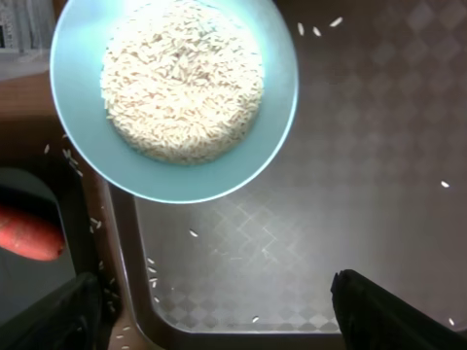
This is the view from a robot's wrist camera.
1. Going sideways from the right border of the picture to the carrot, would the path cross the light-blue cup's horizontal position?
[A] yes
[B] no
A
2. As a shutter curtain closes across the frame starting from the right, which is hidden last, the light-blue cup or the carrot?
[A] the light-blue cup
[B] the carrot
B
